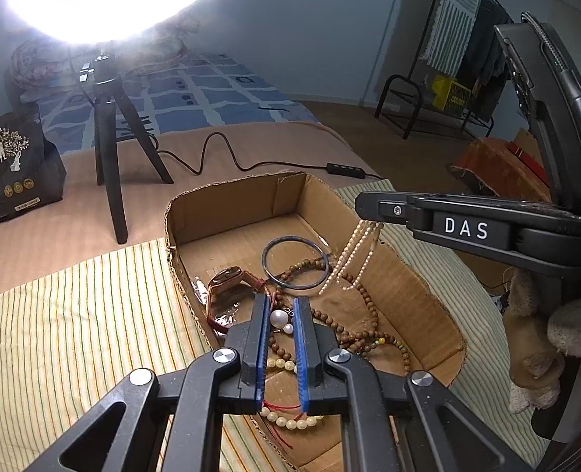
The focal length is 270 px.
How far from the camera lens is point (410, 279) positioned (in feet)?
0.752

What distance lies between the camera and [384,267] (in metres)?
0.251

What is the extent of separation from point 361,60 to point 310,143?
1.639 m

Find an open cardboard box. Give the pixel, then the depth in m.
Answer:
(235, 186), 0.268 m

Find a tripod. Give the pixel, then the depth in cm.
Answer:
(112, 169), 23.5 cm

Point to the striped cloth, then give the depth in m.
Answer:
(60, 331), 0.171 m

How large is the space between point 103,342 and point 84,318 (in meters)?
0.033

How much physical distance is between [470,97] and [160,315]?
100.00 inches

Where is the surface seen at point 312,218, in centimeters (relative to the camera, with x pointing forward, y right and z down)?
(32.0, 2.6, -2.1)

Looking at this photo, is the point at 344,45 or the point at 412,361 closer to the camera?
the point at 412,361

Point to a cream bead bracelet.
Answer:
(292,423)

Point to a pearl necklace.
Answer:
(347, 251)

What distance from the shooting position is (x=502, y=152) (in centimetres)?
117.9

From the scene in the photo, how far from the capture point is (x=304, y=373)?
72 millimetres

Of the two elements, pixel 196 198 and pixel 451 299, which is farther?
pixel 451 299

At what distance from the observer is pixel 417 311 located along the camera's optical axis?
0.226 metres

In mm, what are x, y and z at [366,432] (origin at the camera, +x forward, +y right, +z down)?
(45, 17, 42)

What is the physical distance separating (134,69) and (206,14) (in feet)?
2.122

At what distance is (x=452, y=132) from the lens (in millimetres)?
2192

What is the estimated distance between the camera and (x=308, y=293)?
10.28 inches

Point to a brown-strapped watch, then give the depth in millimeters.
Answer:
(230, 280), 227 millimeters

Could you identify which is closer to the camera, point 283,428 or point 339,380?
point 339,380

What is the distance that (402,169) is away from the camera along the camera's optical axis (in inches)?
50.30
